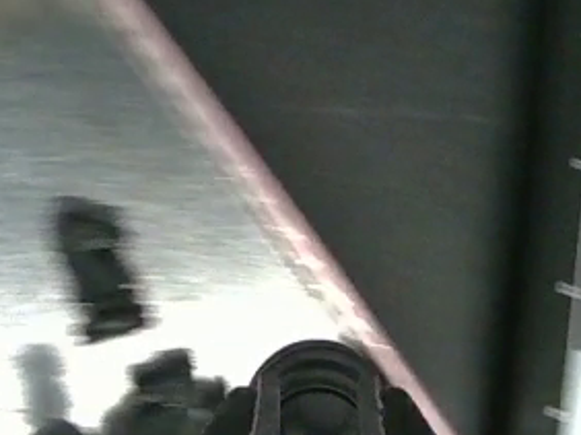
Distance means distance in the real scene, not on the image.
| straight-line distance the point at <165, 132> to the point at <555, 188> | 9.8 centimeters |
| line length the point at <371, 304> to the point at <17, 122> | 9.9 centimeters |
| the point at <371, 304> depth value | 21.3 centimeters |
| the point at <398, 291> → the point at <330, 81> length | 5.8 centimeters |
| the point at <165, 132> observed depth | 19.5 centimeters |
